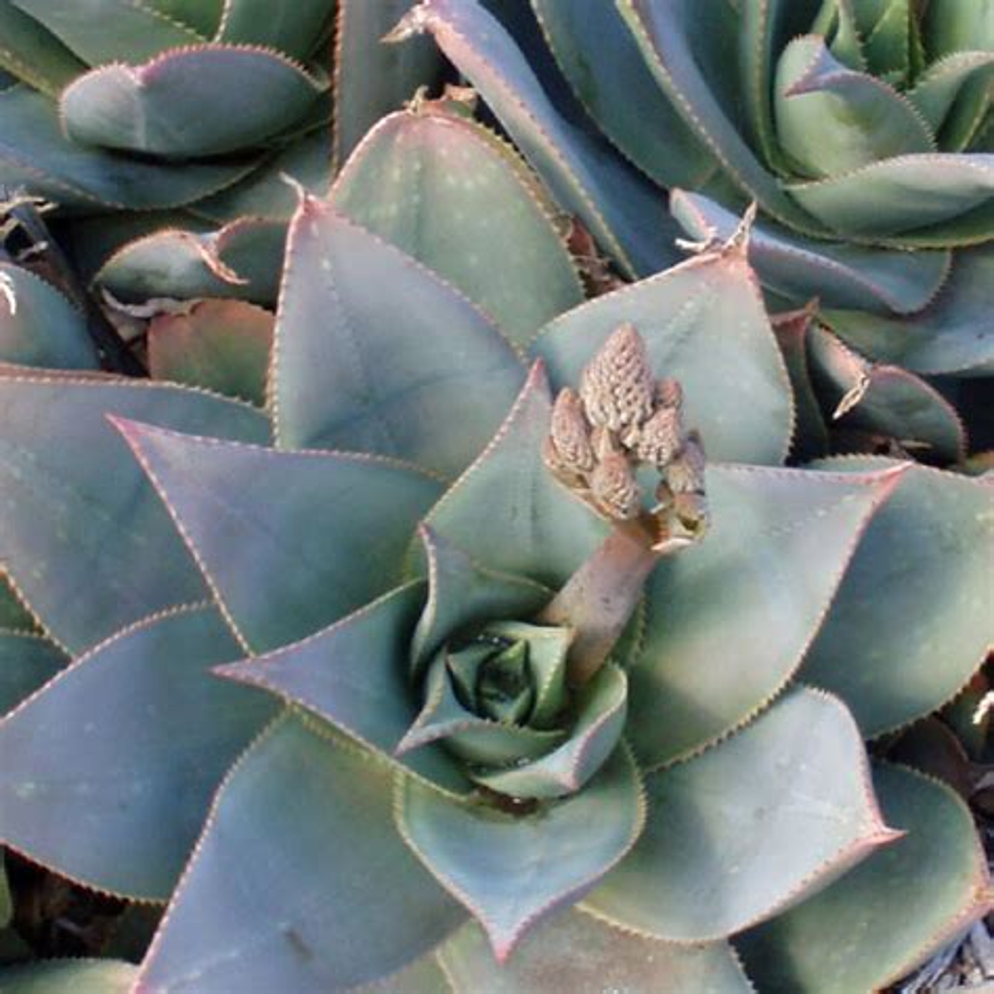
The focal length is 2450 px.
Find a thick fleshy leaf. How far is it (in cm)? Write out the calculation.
Position in the image: (286, 527)
Opposite edges: (122, 430), (399, 560)
Span in the image = √((399 - 122)² + (560 - 430)²) = 306 px
Actual span ≈ 15.1 cm
Distance = focal length · actual span / span in the image = 2450 · 15.1 / 306 = 120.9 cm
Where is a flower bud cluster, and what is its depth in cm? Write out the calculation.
Position in the image: (628, 439)
Opposite edges: (590, 361), (680, 533)
Span in the image = √((680 - 590)² + (533 - 361)²) = 194 px
Actual span ≈ 7.9 cm
Distance = focal length · actual span / span in the image = 2450 · 7.9 / 194 = 99.8 cm
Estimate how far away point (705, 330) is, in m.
1.25
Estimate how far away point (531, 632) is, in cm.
121.6
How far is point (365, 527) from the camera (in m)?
1.24
